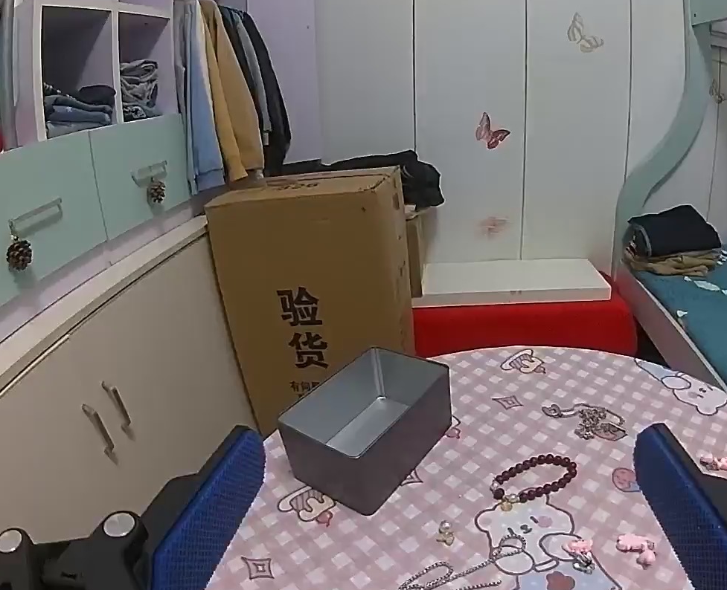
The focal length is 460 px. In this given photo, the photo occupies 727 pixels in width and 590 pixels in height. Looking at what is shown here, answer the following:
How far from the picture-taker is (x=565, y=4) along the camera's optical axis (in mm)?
1267

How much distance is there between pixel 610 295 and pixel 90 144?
1.517m

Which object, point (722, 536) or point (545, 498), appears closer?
point (722, 536)

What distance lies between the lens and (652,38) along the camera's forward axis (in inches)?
48.52

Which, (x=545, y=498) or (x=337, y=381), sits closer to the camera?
(x=545, y=498)

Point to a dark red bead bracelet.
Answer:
[536,476]

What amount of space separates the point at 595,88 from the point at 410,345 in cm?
111.3

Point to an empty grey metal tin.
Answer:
(369, 432)

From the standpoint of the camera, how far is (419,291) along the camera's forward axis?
1.470 metres

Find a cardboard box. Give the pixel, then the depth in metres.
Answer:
[317,279], 1.060 metres

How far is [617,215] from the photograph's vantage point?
1526 mm

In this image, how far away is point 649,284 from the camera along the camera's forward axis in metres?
1.282

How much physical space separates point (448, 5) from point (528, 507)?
1.579 metres

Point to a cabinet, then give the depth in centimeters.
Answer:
(79, 398), 65.2 centimeters

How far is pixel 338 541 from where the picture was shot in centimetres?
32.4

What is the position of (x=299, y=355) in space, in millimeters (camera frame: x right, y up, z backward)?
(-165, -152, -1160)

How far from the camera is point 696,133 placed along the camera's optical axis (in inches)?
51.54

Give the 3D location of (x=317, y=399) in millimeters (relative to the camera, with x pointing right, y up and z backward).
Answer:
(-44, -95, -414)

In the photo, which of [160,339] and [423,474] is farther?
[160,339]

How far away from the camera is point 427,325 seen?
1.456 metres

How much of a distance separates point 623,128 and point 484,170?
21.61 inches
